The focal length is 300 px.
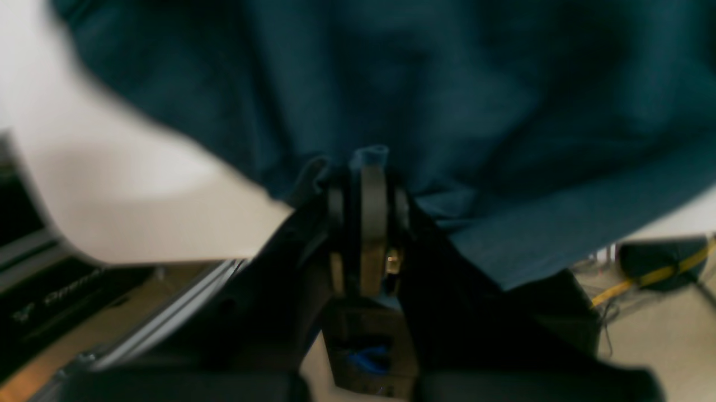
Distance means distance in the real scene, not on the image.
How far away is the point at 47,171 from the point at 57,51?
10.1cm

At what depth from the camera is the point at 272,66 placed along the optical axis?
136 mm

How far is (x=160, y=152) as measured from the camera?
19.2 cm

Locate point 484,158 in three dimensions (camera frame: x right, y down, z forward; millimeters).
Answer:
(54, -21, 137)

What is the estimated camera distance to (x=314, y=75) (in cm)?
13.6

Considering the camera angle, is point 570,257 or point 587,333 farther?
point 587,333

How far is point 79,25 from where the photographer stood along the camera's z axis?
0.155m

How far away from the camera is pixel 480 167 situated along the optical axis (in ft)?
0.453

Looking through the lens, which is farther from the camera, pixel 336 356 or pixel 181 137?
pixel 336 356

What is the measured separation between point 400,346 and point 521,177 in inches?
20.25

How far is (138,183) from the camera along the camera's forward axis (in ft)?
0.683

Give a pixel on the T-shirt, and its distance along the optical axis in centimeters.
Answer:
[425, 89], 12.9 centimeters

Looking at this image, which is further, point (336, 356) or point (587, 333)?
point (336, 356)

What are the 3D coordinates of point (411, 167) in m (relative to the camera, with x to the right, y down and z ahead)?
(0.022, -0.017, 0.138)

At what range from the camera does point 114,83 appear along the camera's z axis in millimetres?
159

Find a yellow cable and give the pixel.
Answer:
[643, 278]

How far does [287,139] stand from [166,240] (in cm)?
14.1

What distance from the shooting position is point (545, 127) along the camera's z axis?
0.431ft
